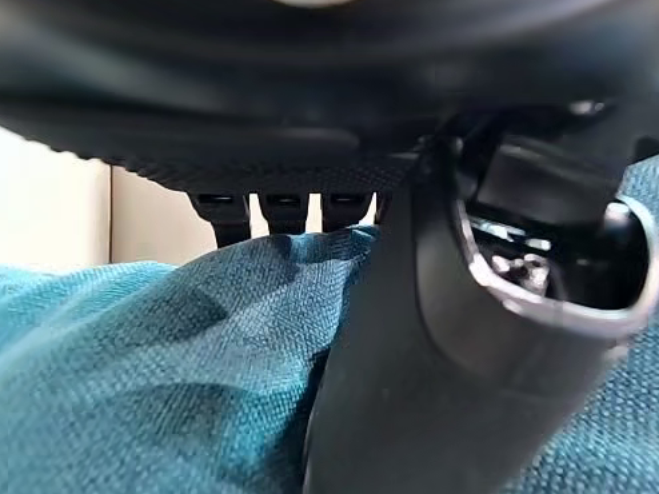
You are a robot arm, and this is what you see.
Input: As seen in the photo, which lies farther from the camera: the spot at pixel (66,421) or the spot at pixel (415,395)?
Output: The spot at pixel (66,421)
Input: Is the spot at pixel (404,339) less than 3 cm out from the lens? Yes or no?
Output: No
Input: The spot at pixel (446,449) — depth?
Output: 7.1 cm
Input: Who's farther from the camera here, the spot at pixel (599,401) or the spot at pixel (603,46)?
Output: The spot at pixel (599,401)
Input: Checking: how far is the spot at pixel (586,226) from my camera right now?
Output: 6.6 cm
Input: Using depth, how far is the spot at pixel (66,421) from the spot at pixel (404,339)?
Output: 8.2 cm
